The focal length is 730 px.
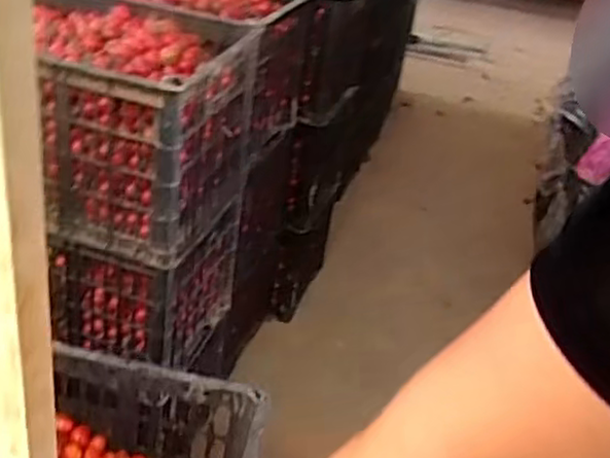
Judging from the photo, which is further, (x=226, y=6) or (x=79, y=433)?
(x=226, y=6)

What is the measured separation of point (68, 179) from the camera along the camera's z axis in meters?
1.03

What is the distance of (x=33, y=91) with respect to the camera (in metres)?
0.29

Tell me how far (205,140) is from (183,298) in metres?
0.29

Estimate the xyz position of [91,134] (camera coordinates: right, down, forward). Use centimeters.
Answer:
(-29.2, -12.9, 97.1)

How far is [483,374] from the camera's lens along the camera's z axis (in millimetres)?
262

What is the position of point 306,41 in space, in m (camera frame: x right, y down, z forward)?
(0.000, -0.366, 1.437)

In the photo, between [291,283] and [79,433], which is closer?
[79,433]

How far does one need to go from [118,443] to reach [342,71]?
39.14 inches

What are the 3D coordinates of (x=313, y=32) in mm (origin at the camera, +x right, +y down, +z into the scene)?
(14, -386, 1445)

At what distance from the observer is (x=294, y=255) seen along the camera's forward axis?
5.746 ft

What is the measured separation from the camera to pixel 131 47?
3.477 feet

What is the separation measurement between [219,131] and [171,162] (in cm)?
14.8

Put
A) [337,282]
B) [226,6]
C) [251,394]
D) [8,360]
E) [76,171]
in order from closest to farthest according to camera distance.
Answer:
1. [8,360]
2. [251,394]
3. [76,171]
4. [226,6]
5. [337,282]

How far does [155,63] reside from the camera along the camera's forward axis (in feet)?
3.49

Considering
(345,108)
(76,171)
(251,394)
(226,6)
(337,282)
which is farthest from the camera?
(337,282)

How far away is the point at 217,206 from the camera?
118.3cm

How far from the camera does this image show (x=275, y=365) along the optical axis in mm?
1598

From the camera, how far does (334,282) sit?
1.89 metres

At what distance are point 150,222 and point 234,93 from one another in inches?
9.47

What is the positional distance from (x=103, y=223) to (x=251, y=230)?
1.764ft

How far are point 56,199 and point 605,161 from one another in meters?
1.03
